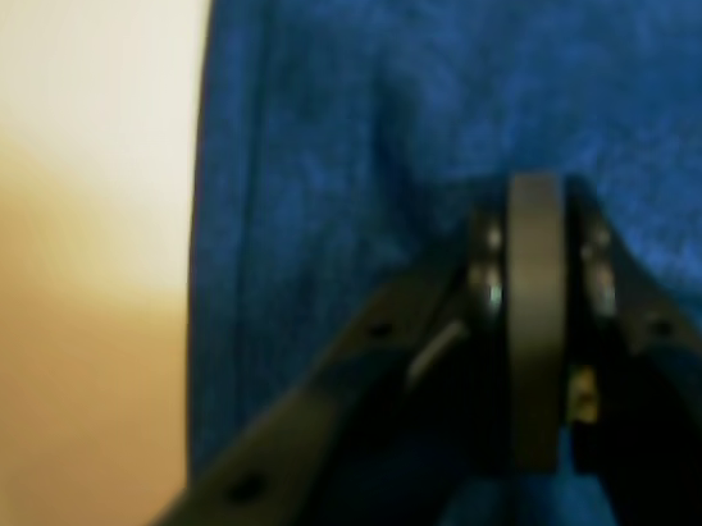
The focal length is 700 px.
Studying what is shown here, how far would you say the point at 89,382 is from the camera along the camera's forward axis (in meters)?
0.147

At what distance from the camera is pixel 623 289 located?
0.089m

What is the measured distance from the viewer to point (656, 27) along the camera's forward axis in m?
0.124

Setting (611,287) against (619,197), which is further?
(619,197)

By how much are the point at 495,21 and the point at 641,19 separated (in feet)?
0.094

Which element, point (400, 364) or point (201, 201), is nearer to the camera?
point (400, 364)

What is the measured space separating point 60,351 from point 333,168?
62 mm

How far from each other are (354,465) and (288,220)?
74mm

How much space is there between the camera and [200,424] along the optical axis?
0.141 meters

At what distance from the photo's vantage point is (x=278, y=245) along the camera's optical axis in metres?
0.141

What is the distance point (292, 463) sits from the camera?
0.069 m

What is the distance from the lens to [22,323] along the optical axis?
152mm

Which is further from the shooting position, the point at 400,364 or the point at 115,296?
the point at 115,296

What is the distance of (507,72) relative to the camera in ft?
0.434

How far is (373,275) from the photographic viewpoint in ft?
0.449

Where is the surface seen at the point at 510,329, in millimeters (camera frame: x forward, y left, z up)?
(97, -23, -10)

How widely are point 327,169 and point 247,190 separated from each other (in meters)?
0.016

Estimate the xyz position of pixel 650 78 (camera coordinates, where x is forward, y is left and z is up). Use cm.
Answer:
(12.6, -5.8, 3.6)

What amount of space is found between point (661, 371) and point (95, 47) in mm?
128

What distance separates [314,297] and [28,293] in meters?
0.055

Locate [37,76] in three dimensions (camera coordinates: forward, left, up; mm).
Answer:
(155, 59, 37)
